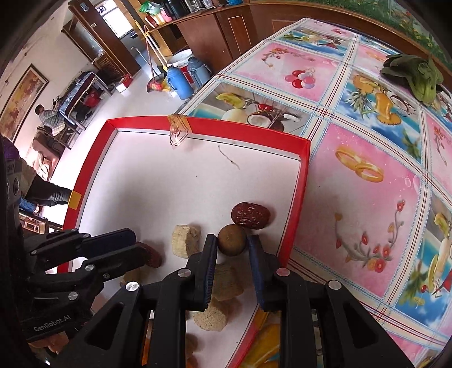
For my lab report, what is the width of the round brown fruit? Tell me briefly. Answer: About 1.9 centimeters.
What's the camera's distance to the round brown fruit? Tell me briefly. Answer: 11.4 centimeters, roughly.
